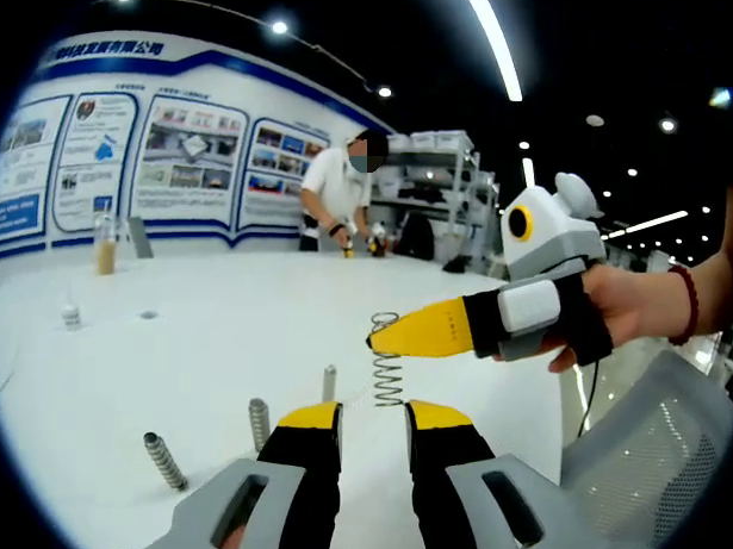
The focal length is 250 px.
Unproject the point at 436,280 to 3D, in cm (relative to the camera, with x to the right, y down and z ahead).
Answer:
(31.6, 2.6, 110.7)

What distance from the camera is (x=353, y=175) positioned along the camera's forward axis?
4.933 feet

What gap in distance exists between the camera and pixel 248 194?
2.071 metres

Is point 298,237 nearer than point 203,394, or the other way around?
point 203,394

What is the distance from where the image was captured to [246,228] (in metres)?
2.154

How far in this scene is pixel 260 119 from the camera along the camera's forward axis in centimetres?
189.5

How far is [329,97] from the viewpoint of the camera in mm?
2388

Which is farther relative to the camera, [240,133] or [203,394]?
[240,133]

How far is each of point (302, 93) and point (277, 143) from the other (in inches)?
26.11

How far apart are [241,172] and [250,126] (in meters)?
0.444

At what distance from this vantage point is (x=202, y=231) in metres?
1.817

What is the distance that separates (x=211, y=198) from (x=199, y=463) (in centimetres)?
221.0

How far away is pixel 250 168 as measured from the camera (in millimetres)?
2007

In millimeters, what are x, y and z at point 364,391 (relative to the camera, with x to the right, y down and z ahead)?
(-3, 139, 278)

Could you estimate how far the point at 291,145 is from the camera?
2.255m

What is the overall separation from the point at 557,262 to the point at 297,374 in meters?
0.294

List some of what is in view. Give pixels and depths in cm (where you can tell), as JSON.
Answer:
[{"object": "bare pin", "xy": [329, 382], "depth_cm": 21.8}, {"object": "spring", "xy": [387, 362]}]

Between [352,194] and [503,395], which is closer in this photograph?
[503,395]
